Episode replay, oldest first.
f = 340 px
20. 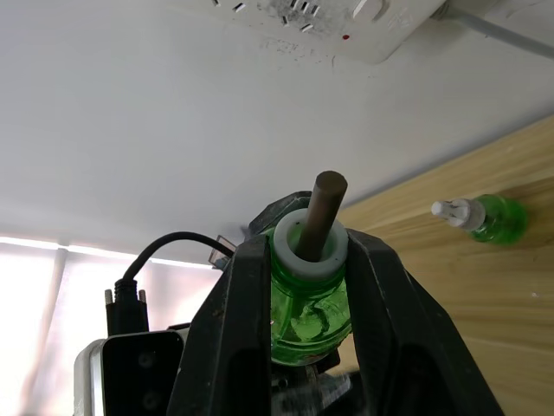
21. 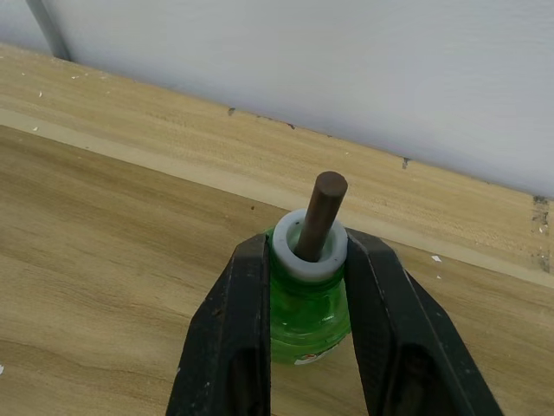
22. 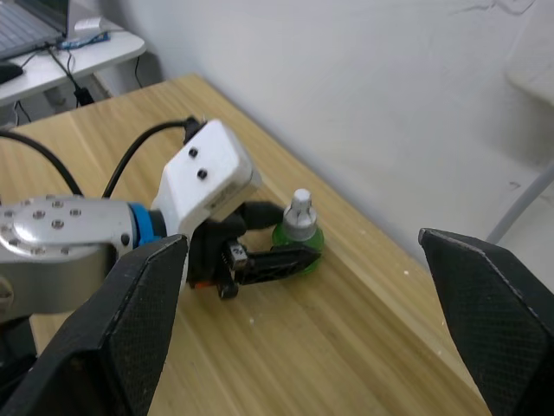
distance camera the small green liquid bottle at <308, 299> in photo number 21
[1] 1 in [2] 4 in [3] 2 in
[2] 4 in
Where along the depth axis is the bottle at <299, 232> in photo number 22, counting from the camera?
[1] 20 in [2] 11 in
[2] 11 in
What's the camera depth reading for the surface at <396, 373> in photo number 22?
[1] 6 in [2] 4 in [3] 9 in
[3] 9 in
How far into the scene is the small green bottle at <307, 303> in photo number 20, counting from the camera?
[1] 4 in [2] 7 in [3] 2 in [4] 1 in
[1] 4 in
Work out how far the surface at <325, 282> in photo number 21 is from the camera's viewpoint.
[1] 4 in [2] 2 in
[1] 4 in
